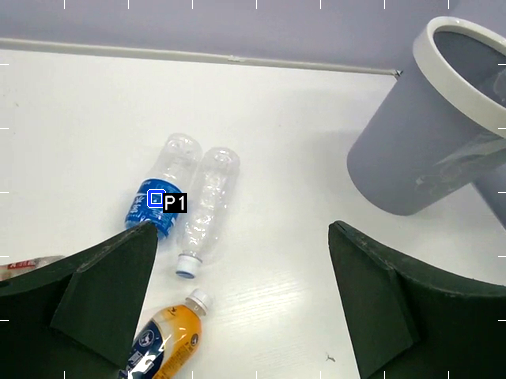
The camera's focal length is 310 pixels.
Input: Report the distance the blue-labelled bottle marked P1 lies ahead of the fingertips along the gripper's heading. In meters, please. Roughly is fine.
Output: 0.17
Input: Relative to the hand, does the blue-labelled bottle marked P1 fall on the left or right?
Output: left
